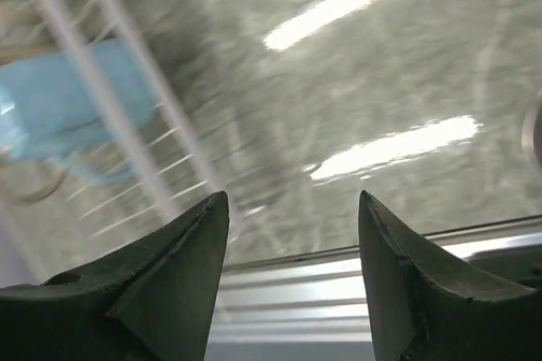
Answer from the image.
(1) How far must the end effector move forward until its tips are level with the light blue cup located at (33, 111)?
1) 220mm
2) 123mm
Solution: 2) 123mm
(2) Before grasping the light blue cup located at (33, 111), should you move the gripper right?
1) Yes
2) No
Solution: 2) No
